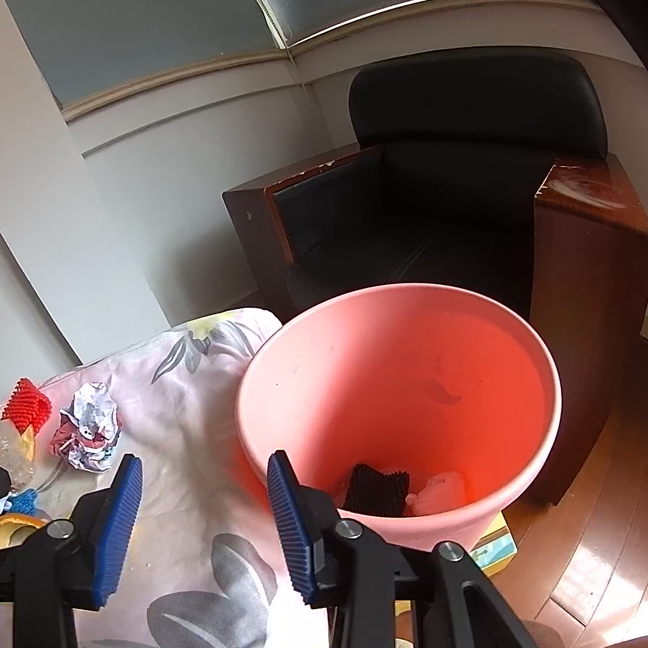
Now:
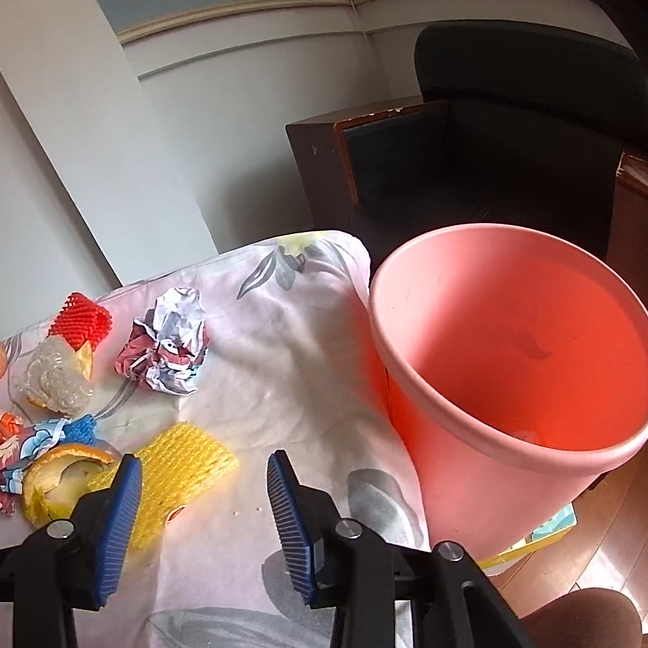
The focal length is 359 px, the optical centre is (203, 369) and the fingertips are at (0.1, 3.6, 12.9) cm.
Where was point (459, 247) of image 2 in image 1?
[350, 314]
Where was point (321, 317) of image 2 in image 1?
[212, 400]
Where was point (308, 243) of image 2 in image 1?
[212, 327]
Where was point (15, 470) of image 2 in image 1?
out of view
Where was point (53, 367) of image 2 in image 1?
[1, 449]
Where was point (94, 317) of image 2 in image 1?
[35, 403]
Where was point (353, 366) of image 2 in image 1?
[227, 445]
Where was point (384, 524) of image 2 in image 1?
[235, 578]
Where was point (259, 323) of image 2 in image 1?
[165, 406]
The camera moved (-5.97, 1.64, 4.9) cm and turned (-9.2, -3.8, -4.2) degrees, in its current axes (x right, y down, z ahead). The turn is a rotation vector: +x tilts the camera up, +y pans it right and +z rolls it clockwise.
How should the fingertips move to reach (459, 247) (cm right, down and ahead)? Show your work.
Same point in image 1: (350, 314)
Lens distortion: too large to triangulate
Depth by eye ≈ 22.7 cm
Right of the camera ≈ 21.1 cm
Down from the camera ≈ -10.0 cm
Offset = (right, down, depth) - fingertips = (21.1, -10.0, 22.7) - (0.1, 3.6, 12.9) = (21.0, -13.6, 9.8) cm
If I closed now, would that point be between the fingertips? no
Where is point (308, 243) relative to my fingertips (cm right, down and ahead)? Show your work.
Same point in image 1: (212, 327)
Lens distortion: too large to triangulate
Depth by eye ≈ 31.8 cm
Right of the camera ≈ 10.0 cm
Down from the camera ≈ -12.0 cm
Offset = (right, down, depth) - fingertips = (10.0, -12.0, 31.8) - (0.1, 3.6, 12.9) = (9.9, -15.6, 18.9) cm
If I closed now, would that point be between the fingertips? no
